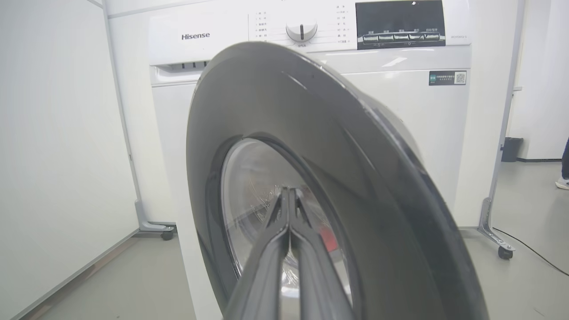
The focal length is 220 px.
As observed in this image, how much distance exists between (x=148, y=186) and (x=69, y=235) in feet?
1.175

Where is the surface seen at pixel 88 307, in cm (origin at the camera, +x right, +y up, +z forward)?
(-56.6, -39.9, 58.5)

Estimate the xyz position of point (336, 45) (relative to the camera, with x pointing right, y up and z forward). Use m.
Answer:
(0.071, 0.175, 0.303)

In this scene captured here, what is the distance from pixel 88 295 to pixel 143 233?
0.474 meters

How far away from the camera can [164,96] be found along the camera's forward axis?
1.186 feet

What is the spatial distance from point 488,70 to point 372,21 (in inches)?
33.12

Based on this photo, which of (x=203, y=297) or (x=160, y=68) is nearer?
(x=160, y=68)

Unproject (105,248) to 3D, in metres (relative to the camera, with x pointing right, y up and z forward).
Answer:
(-0.782, -0.343, 0.909)

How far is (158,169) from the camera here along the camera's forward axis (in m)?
1.026

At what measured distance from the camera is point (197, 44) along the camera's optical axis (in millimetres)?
330

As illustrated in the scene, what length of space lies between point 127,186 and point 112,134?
0.255 m

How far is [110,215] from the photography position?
936 mm

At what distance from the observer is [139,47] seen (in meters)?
0.859

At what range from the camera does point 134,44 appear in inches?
33.76

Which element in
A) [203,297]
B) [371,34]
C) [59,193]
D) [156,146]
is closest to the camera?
[371,34]

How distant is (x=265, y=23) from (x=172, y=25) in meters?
0.149

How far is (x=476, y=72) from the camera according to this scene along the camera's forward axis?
0.812 meters

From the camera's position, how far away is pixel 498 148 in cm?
87.9

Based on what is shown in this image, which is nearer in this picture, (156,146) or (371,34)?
(371,34)

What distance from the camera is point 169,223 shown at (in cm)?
110.1

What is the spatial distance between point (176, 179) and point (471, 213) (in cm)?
121.9

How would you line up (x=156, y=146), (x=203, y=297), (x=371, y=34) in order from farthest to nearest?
(x=156, y=146) → (x=203, y=297) → (x=371, y=34)
